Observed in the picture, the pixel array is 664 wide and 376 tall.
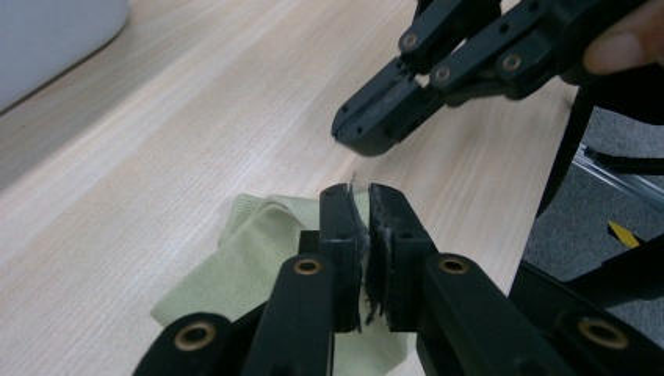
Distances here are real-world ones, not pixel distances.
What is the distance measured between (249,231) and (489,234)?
12.4 cm

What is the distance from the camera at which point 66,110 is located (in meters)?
0.17

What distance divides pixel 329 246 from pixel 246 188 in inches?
4.13

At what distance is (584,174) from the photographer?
3.148ft

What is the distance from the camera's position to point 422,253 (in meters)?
0.07

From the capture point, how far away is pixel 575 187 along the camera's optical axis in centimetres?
93.4

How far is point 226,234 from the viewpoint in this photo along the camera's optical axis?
0.504 ft

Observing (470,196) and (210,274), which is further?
(470,196)

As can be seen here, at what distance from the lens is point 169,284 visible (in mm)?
142

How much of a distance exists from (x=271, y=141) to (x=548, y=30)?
0.13 metres

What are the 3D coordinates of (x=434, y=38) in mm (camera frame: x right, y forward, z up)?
(40, 129, 57)

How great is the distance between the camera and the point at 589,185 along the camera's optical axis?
944 millimetres

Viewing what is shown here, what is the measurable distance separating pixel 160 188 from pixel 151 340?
0.07 metres

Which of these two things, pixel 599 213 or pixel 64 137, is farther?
pixel 599 213

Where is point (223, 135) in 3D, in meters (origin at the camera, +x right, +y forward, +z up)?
(-0.056, 0.176, 0.027)

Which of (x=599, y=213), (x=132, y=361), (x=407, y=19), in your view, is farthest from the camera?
(x=599, y=213)

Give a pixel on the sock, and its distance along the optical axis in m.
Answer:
[252, 259], 0.145 m

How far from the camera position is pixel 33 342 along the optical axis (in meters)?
0.13
